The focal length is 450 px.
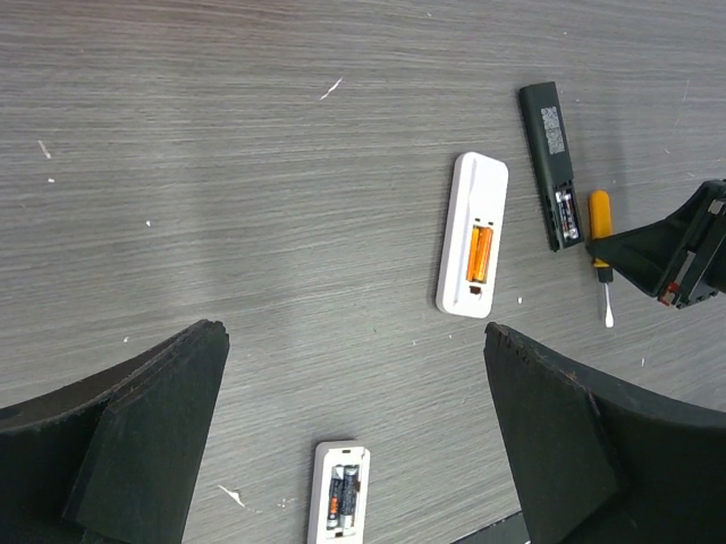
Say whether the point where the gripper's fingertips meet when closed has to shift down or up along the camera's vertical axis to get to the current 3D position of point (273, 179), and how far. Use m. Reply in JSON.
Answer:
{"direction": "up", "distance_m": 0.084}

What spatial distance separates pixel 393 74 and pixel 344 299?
179mm

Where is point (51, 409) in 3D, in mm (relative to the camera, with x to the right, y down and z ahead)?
(-52, 23, 73)

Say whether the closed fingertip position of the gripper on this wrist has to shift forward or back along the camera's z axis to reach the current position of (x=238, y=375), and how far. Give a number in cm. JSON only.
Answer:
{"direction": "forward", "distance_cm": 14.9}

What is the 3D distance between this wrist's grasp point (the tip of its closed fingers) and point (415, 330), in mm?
212

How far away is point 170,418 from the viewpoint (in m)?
0.105

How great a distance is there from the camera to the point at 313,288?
1.047ft

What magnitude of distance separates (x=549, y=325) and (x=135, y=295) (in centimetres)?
34.6

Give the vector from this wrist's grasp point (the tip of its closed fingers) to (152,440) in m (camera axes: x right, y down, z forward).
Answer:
(-0.043, 0.018, -0.053)

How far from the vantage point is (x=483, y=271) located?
358mm

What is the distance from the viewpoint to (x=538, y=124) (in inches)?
15.29

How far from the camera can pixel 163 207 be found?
278 millimetres

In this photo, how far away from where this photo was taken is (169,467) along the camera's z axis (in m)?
0.104

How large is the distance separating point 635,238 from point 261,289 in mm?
319

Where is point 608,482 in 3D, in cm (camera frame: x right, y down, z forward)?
(4.1, 3.5, 7.4)

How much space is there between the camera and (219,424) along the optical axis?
11.53 inches

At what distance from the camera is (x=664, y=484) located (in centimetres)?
6.2

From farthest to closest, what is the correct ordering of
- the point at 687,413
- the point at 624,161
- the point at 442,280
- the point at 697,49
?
the point at 697,49 → the point at 624,161 → the point at 442,280 → the point at 687,413

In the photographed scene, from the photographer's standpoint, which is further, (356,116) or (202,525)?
(356,116)

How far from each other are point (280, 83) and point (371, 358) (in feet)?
0.687

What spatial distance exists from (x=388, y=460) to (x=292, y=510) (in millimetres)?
80

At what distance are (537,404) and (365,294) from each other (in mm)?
236

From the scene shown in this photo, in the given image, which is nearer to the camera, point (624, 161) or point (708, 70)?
point (624, 161)

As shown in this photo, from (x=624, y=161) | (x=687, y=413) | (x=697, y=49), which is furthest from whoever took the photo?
(x=697, y=49)

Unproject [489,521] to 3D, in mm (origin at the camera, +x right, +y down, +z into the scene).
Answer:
(110, 217, 386)

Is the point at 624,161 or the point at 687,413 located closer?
the point at 687,413

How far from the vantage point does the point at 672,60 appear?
49.0cm
